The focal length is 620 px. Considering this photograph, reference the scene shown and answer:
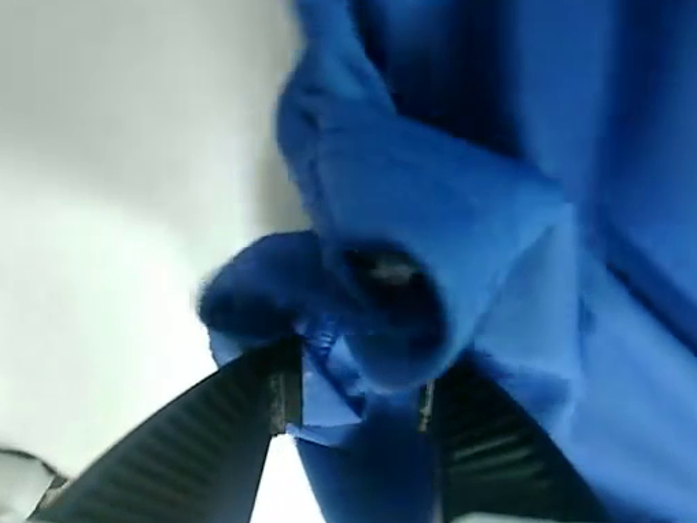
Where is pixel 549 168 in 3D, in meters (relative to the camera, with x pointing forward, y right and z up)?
(0.114, 0.036, 0.017)

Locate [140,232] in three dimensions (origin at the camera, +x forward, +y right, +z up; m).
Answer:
(0.140, -0.047, 0.007)

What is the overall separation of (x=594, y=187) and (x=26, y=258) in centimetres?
12.8

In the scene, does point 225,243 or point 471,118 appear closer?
point 471,118

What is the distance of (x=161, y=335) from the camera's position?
0.512 ft

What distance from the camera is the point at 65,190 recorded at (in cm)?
13.7

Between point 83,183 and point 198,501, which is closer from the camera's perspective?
point 198,501

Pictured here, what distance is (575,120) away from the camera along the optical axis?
0.356ft

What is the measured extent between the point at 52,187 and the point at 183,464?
0.076 metres

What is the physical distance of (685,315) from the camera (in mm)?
121

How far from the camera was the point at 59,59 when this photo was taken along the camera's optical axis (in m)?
0.120

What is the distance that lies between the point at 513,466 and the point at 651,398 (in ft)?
0.187

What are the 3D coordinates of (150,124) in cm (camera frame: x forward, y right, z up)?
(12.5, -4.0, 2.8)

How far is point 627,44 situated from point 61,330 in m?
0.144

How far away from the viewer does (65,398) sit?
0.175 m

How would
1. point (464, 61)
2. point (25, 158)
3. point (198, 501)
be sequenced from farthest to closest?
point (25, 158)
point (464, 61)
point (198, 501)

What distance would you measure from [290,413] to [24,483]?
0.390 ft

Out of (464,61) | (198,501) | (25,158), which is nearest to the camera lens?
(198,501)

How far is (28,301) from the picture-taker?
0.514 ft

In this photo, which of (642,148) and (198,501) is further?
(642,148)

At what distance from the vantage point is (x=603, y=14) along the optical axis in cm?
10.0

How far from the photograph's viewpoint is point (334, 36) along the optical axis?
0.106 meters
